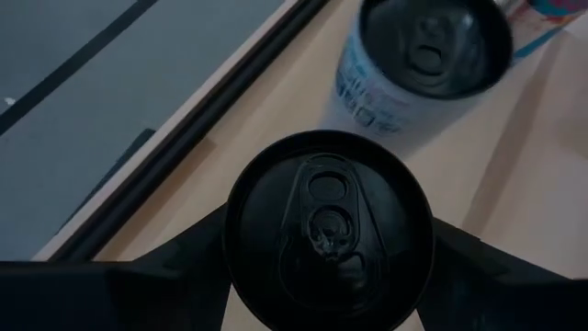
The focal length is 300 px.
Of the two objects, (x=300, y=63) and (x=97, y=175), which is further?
(x=97, y=175)

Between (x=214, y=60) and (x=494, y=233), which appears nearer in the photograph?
(x=494, y=233)

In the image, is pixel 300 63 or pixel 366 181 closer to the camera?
pixel 366 181

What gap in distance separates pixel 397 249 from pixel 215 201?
0.576ft

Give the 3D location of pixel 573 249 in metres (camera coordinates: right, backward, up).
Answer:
(0.269, -0.285, -0.078)

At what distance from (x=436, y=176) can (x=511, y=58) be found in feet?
0.540

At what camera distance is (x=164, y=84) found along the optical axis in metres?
1.281

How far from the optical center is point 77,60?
4.250 feet

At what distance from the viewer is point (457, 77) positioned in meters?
0.101

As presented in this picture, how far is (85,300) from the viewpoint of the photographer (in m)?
0.035

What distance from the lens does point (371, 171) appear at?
90 millimetres

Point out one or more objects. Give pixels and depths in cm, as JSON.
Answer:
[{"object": "dark-topped can", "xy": [328, 229], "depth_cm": 8.5}]

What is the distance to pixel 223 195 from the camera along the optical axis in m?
0.235

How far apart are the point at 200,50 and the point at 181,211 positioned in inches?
51.15

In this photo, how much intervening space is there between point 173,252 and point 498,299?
0.070m

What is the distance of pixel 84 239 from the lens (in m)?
0.248

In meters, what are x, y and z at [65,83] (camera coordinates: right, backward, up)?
(-0.983, -1.256, 0.364)

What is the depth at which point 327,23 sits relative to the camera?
0.309m
